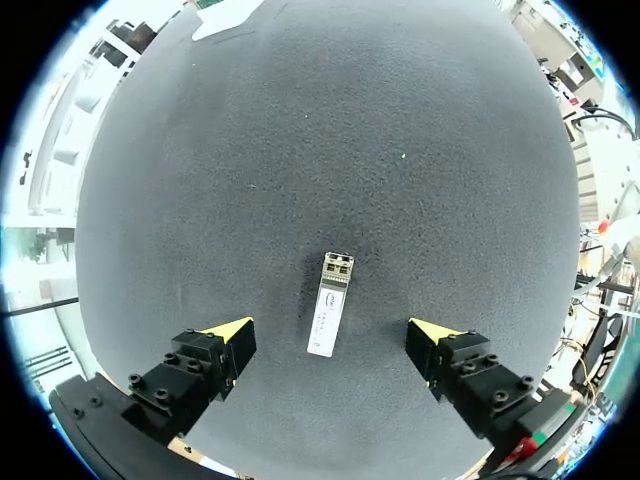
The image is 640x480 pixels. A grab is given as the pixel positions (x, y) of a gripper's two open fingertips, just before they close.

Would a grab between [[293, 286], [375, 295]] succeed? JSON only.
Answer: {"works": true}

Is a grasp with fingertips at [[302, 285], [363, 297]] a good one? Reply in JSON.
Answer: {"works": true}

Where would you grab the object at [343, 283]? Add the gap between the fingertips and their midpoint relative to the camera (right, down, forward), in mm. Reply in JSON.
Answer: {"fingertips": [[295, 298], [364, 313]], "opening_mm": 36, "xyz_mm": [0, 32, 104]}

